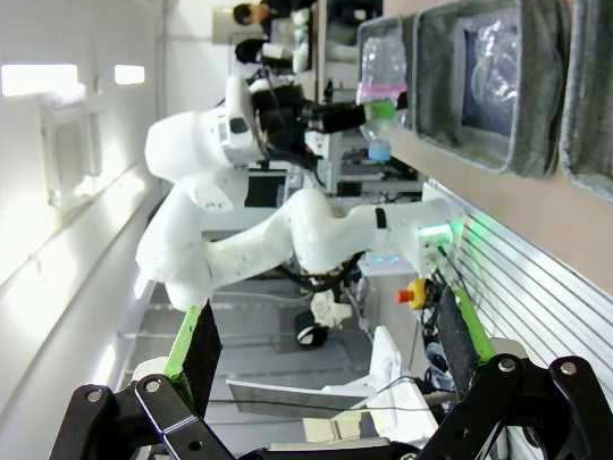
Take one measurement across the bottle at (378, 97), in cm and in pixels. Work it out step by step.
Actual span ≈ 5.3 cm
Edge pixels: (358, 95), (397, 99)
Apparent span = √((397 - 358)² + (99 - 95)²) = 39 px
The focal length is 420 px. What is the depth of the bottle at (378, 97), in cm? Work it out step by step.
Depth = focal length × actual span / apparent span = 420 × 5.3 / 39 = 57.1 cm
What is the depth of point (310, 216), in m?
0.917
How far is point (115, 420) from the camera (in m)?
0.087
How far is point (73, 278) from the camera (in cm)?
260.4
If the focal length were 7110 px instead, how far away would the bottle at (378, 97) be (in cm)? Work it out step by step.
Depth = focal length × actual span / apparent span = 7110 × 5.3 / 39 = 966.2 cm
